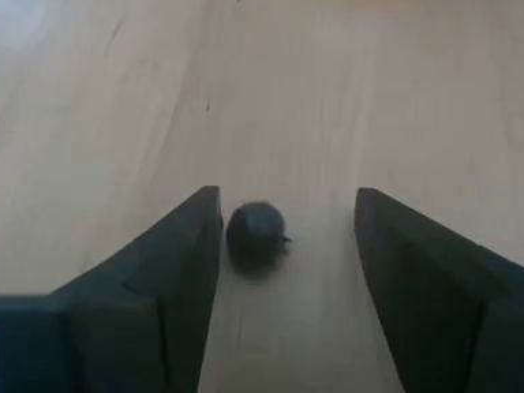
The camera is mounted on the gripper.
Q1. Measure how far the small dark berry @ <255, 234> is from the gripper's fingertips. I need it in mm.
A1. Roughly 10 mm

